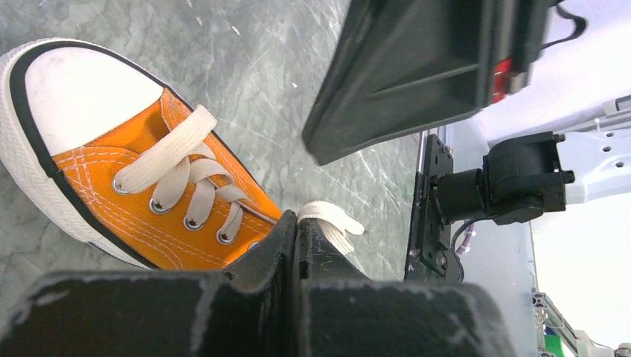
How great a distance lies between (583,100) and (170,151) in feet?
2.34

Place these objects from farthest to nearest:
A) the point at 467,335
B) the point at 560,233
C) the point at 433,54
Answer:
the point at 560,233, the point at 433,54, the point at 467,335

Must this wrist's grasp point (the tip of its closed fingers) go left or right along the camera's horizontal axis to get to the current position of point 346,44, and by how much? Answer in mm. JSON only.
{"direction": "right", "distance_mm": 20}

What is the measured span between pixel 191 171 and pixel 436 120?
0.12m

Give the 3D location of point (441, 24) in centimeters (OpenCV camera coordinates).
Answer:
(5.2, -6.4, 13.1)

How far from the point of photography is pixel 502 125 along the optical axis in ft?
2.20

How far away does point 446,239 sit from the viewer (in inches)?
16.34

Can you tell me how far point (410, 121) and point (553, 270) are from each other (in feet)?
3.15

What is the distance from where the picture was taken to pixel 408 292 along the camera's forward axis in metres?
0.03

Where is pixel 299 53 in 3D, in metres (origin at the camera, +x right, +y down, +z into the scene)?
(-0.015, -0.123, 0.311)

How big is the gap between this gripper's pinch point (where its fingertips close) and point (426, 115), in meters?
0.08

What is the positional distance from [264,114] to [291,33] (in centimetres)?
10.2

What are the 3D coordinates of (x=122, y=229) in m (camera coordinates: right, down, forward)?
(-0.084, 0.021, 0.139)

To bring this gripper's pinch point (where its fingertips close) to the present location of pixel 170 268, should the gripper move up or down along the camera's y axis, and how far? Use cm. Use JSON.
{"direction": "down", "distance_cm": 2.4}

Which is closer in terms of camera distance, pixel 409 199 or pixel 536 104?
pixel 409 199

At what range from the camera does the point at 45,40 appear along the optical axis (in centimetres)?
13.2

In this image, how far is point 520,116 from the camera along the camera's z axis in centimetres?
64.1

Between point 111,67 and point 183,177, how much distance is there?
61mm

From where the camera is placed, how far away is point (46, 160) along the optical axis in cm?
12.4

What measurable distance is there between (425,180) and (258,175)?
26.5 centimetres

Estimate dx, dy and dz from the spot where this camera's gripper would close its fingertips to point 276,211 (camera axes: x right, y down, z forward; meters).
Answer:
(-0.017, 0.002, 0.048)

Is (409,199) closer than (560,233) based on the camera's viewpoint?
Yes

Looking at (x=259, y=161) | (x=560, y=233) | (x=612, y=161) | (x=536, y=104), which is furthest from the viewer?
(x=560, y=233)

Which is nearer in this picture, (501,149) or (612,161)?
(612,161)

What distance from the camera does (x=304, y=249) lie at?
0.322 feet

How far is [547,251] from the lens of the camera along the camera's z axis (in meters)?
0.85

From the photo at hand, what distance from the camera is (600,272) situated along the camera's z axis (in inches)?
31.49
